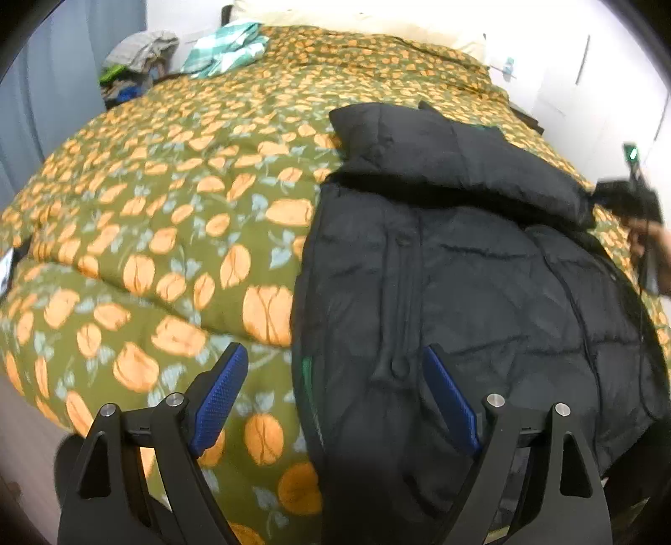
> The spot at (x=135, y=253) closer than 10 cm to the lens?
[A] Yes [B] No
[B]
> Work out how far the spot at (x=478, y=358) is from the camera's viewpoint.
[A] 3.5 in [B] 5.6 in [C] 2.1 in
[B]
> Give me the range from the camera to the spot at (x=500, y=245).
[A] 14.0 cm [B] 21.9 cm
[B]
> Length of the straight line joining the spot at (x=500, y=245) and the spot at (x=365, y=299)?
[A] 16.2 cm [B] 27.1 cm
[A]
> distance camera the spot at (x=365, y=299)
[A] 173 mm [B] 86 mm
[A]
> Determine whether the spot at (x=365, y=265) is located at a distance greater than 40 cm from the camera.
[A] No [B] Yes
[A]
